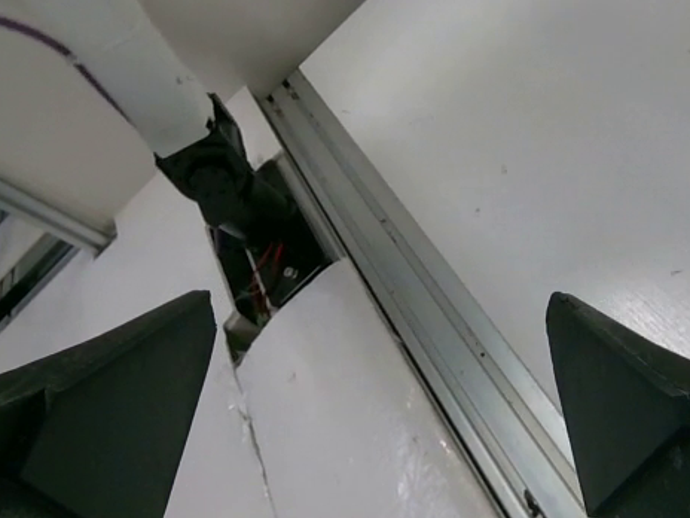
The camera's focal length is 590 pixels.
(1) Nearer to camera: the spot at pixel (34,442), or the spot at pixel (64,48)? Answer in a sentence.
Solution: Between the spot at pixel (64,48) and the spot at pixel (34,442), the nearer to the camera turns out to be the spot at pixel (34,442).
(2) Let me check the distance from the spot at pixel (2,433) to the spot at pixel (365,432). Answer in a sentence.
Solution: The spot at pixel (365,432) lies at a distance from the spot at pixel (2,433) of about 36.9 cm.
(3) What distance separates the spot at pixel (519,27) from the spot at pixel (492,33)? Answer in a sentence.
Solution: The spot at pixel (519,27) and the spot at pixel (492,33) sit about 2.9 cm from each other.
(4) Next, the distance between the spot at pixel (681,128) and the spot at pixel (34,442). Answer in a sentence.
Solution: The spot at pixel (681,128) and the spot at pixel (34,442) are 41.4 cm apart.
(5) The spot at pixel (492,33) and the spot at pixel (2,433): which one is nearer to the camera? Answer in a sentence.
Solution: Checking the spot at pixel (492,33) against the spot at pixel (2,433), the one with less depth is the spot at pixel (2,433).
(6) What's the range from the camera to the spot at pixel (519,27)? Answer in a sentence.
Solution: The scene depth at the spot at pixel (519,27) is 52.5 cm.
(7) How far is the spot at pixel (365,432) from me, looking through this camera? Answer in a sentence.
Solution: The camera sees the spot at pixel (365,432) at a depth of 42.6 cm.
